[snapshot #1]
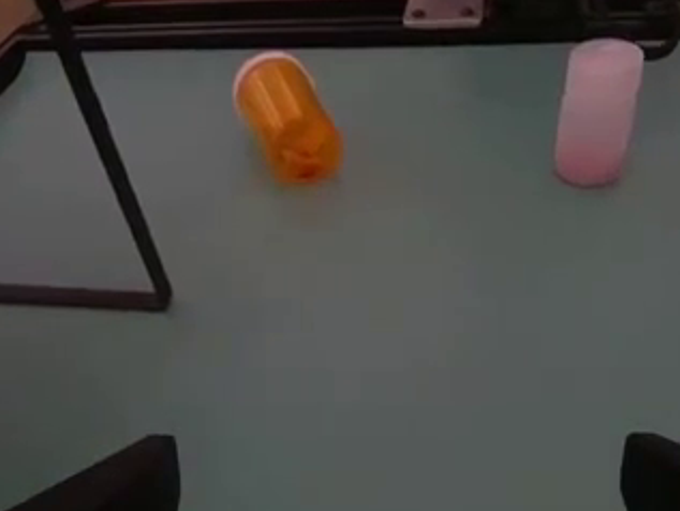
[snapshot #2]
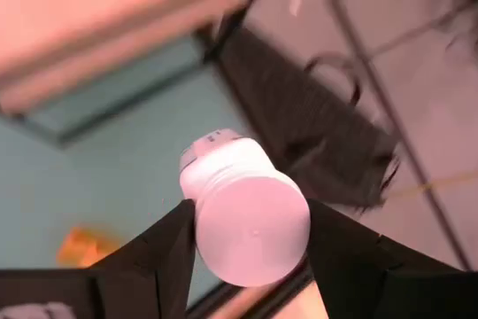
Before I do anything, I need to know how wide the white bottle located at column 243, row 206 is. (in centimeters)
3 centimetres
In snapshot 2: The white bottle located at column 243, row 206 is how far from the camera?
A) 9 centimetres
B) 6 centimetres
A) 9 centimetres
